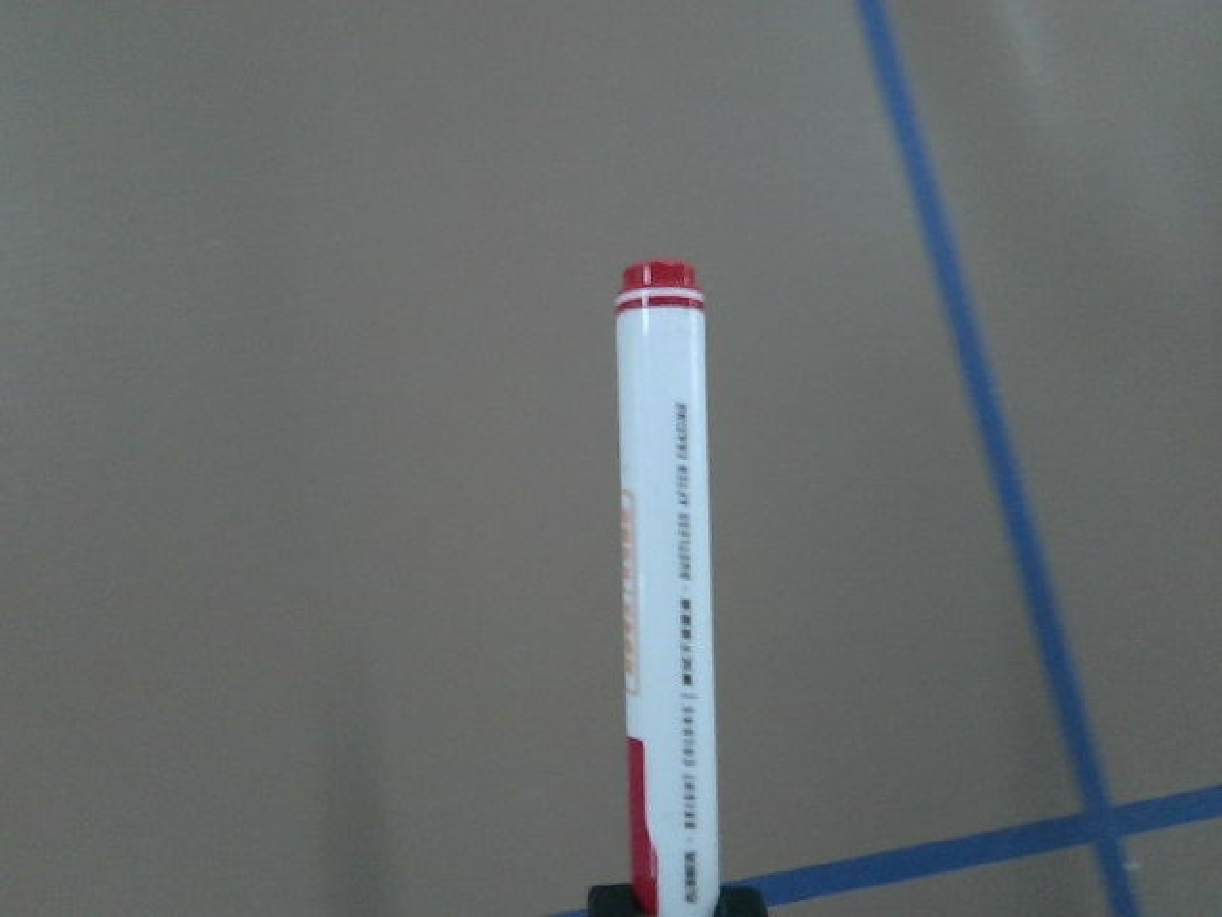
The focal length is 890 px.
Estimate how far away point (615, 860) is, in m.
0.307
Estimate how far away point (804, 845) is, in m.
0.301
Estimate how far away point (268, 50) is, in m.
0.335
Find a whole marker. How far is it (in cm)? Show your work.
Pixel: (659, 304)
Edge pixels: (622, 590), (710, 588)
Size in pixels = √((710 − 622)² + (590 − 588)²) = 88 px
Physical size ≈ 1.4 cm
Depth = focal length × physical size / size in pixels = 890 × 1.4 / 88 = 14.2 cm
